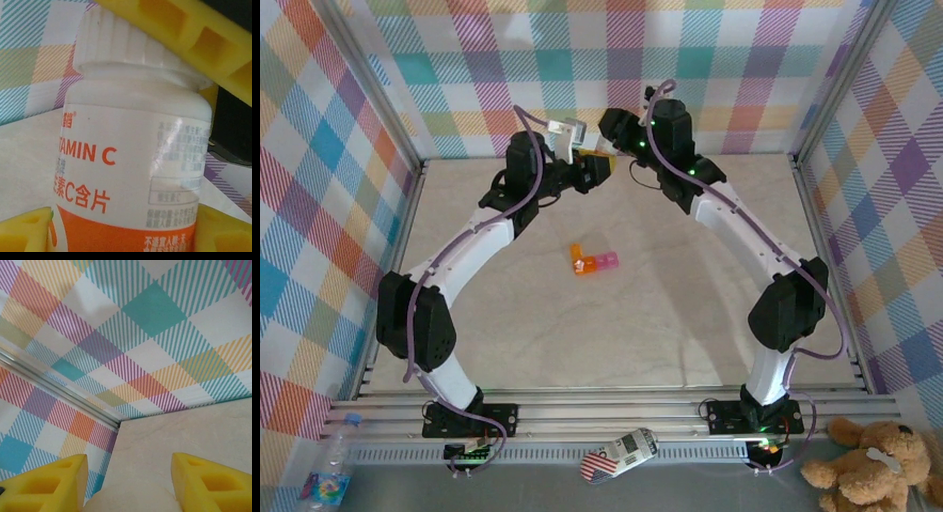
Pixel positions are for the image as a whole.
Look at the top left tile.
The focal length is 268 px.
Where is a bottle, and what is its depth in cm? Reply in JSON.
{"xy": [133, 160], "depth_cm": 6.7}
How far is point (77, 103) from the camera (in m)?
0.07
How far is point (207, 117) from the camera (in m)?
0.08
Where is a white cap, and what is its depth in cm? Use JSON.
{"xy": [127, 41], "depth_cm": 6.8}
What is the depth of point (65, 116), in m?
0.08
